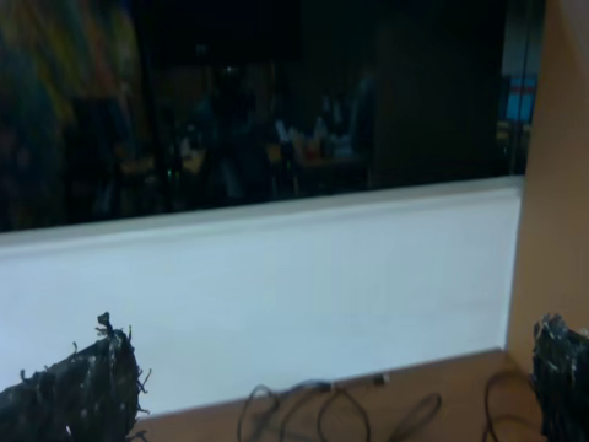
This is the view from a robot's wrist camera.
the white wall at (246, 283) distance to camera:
70.6 centimetres
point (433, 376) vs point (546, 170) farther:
point (433, 376)
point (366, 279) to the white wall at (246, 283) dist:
22.0 centimetres
